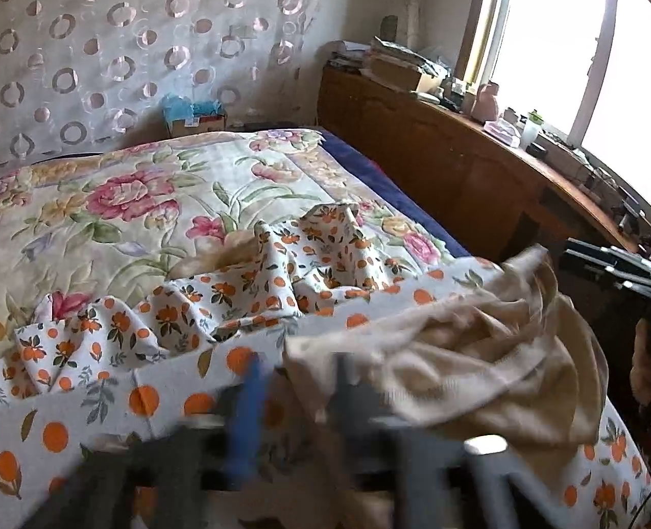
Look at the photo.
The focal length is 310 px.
Which one is deeper in the image, the floral quilt at 142,209 or the wooden cabinet at 459,158? The wooden cabinet is the more distant one.
How much distance lies between the floral quilt at 142,209 and the orange-print sheet at 50,433, point to point, in mm? 685 millimeters or so.
Measure the straight-line distance from the wooden cabinet at 459,158 to the point at 315,17. Give it in mm. About 1193 millimeters, straight-line.
Say how far the point at 458,286 is from the point at 447,77. Give it in mm. approx 1634 millimeters
Let me know the depth of the orange-print sheet at 50,433. Give it in mm. Estimated at 106 millimeters.
Is the point at 458,286 less than 680 millimeters away from where the picture was taken? Answer yes or no. Yes.
Estimate how far the point at 52,222 lies from the point at 283,122 in the physical scene. Give it in mm. Roughly 1514 millimeters.
